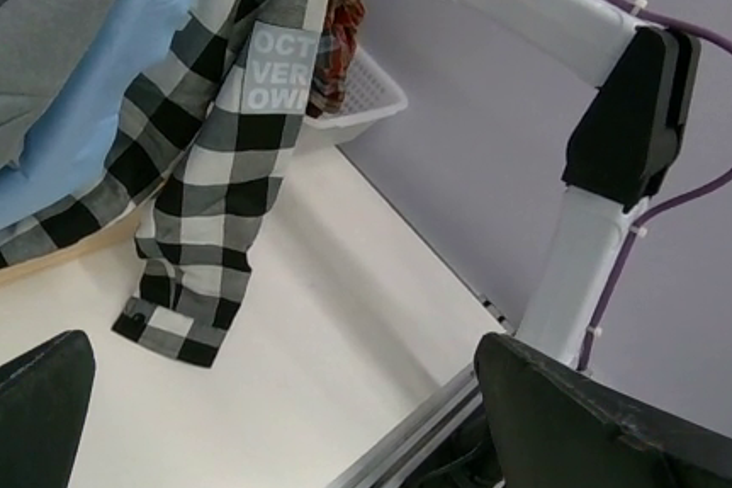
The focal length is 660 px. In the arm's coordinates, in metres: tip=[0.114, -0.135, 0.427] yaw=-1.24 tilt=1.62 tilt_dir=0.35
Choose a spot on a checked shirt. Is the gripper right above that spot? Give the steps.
Checked shirt: at (211, 160)
Where the gripper would land: below the image
Error right in the image ≈ 0.029 m
Error up in the image ≈ 0.339 m
Image right, in the arm's axes = (cos(yaw), sin(yaw)) = (cos(-1.24), sin(-1.24)) = (0.325, -0.946)
Image up, in the arm's axes = (-sin(yaw), cos(yaw)) = (0.946, 0.325)
Move = error right * image right + error up * image up = 0.029 * (0.325, -0.946) + 0.339 * (0.946, 0.325) = (0.330, 0.083) m
Target = tip + move = (0.114, -0.135) + (0.330, 0.083) = (0.444, -0.052) m
Distance to move = sqrt(0.330^2 + 0.083^2) = 0.340 m
Lined up (within 0.02 m)? 0.340 >= 0.02, so no
